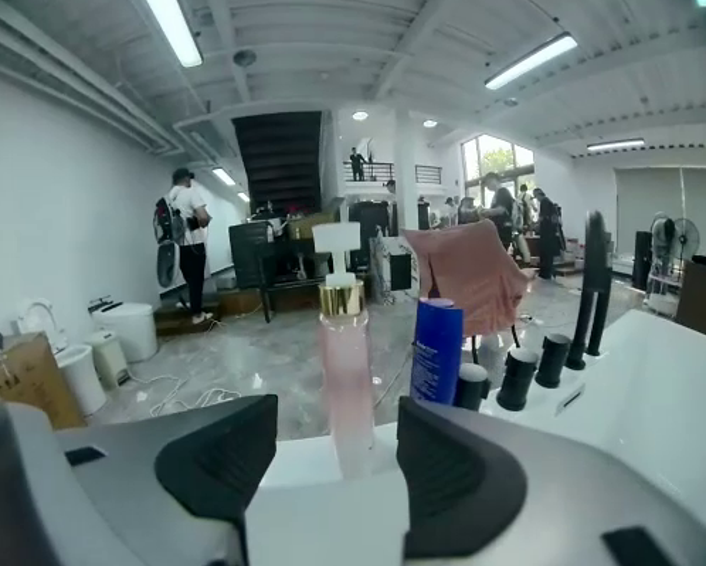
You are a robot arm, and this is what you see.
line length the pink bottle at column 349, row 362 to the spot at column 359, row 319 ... 0.1 ft
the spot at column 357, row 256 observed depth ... 10.1 ft
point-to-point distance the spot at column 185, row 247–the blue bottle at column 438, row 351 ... 7.9 ft
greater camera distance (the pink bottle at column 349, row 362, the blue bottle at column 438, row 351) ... The blue bottle
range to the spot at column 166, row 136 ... 6.8 ft
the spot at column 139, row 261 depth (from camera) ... 7.0 ft
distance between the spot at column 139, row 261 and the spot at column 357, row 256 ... 10.1 ft
